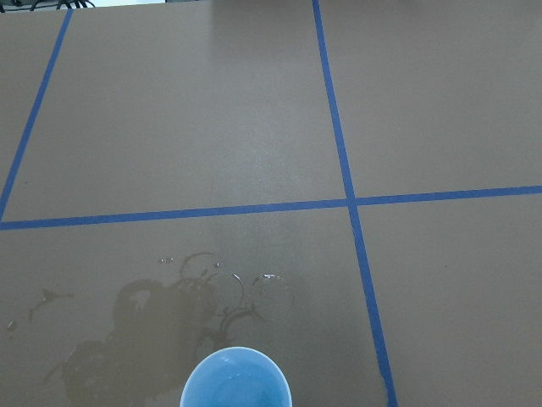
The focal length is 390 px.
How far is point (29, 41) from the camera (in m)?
0.593
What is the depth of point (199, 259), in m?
0.408
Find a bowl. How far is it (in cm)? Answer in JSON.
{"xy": [238, 376], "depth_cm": 34.3}
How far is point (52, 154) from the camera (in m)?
0.482
